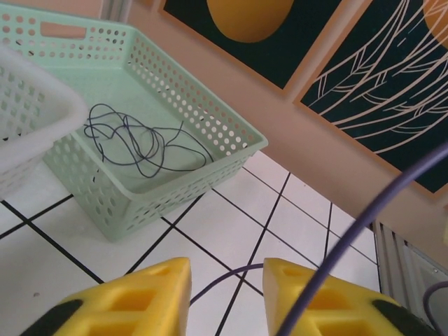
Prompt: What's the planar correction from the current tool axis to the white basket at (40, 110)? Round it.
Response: Left: 16 centimeters, then up: 1 centimeter

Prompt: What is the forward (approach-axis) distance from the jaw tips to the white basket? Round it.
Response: About 17 centimeters

